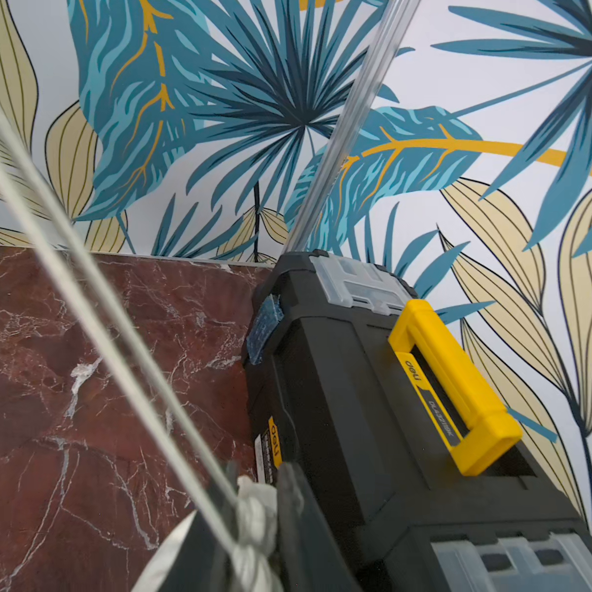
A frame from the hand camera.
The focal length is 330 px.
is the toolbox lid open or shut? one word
shut
What's the approach-axis offset to the black toolbox at pixel (354, 410) from the fingertips? Roughly is fine.
125 mm
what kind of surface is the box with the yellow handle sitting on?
it's on a dark red, marble-patterned surface.
Is the black toolbox at pixel (354, 410) rightward of where the gripper currently is? Return a boolean.
true
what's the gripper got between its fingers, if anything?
a white cord
